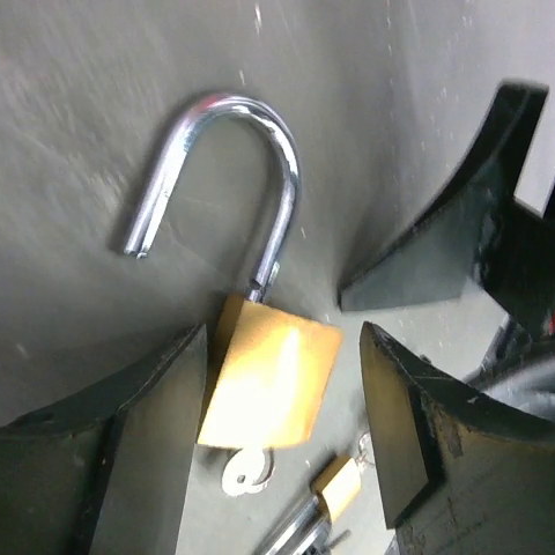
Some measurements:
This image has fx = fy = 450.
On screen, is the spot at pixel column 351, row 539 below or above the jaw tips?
below
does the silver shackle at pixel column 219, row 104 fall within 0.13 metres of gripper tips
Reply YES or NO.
YES
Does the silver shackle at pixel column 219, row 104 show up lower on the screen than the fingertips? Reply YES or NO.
NO
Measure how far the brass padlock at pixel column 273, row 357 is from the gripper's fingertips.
0.5 inches
